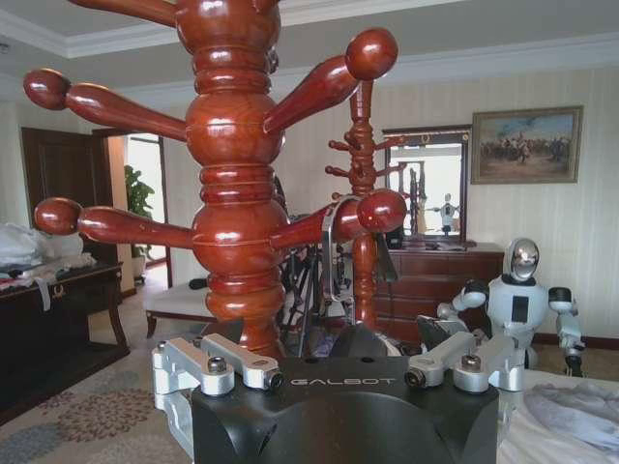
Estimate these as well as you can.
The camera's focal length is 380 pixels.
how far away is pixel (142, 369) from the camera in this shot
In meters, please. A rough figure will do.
3.0 meters.
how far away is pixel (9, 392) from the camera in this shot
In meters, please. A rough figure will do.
2.5 meters.
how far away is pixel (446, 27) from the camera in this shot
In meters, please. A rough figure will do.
2.7 meters.
